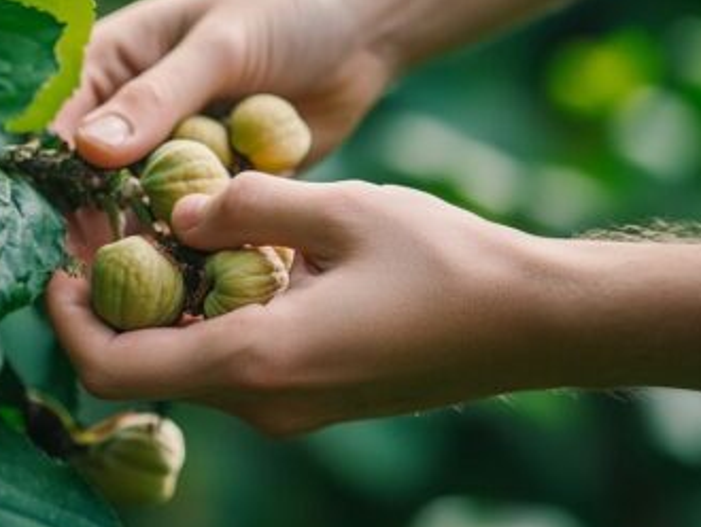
### How wide is the unripe nut at (132, 457) where the fingers would close on it?
2.4 centimeters wide.

### How long is the cluster of hazelnut at (202, 173) physically?
6.9 centimeters, roughly.

### How far is the cluster of hazelnut at (202, 173) from where the picture was taken?
About 56.4 centimeters.

### Depth of the unripe nut at (132, 457) from the viewer?
It's 58.3 centimeters away.

